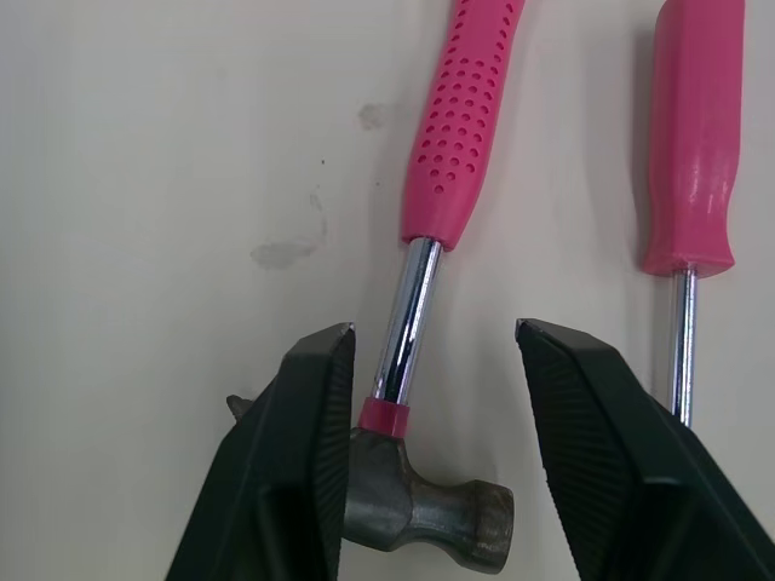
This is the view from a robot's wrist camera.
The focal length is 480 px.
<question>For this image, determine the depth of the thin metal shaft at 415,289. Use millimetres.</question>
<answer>I'd say 119 mm.</answer>
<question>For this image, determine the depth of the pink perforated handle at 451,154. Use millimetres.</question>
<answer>I'd say 127 mm.</answer>
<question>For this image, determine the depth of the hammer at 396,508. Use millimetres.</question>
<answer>I'd say 99 mm.</answer>
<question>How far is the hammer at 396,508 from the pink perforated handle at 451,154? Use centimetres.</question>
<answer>Straight line: 8.7 cm.</answer>
